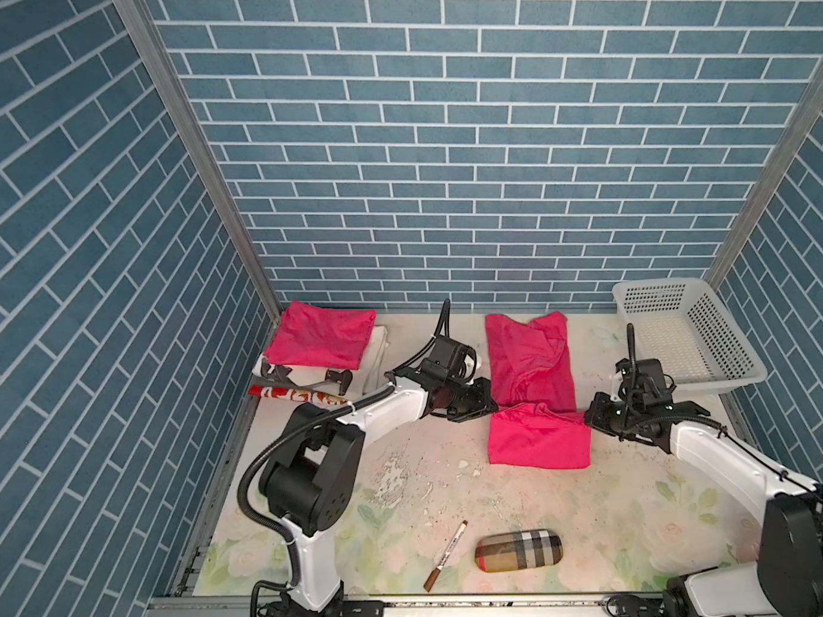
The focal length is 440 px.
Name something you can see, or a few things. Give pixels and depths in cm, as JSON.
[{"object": "plaid beige glasses case", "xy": [526, 549], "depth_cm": 80.0}]
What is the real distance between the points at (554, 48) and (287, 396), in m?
0.904
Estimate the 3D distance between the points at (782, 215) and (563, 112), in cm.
52.7
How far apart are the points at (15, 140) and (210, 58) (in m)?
0.368
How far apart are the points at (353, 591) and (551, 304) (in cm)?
85.4
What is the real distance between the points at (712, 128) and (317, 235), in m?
0.899
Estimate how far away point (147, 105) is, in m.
0.777
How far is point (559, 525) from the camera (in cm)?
86.5
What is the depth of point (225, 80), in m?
0.819
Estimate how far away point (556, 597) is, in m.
0.791
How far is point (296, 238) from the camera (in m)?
1.080
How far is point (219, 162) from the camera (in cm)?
93.4
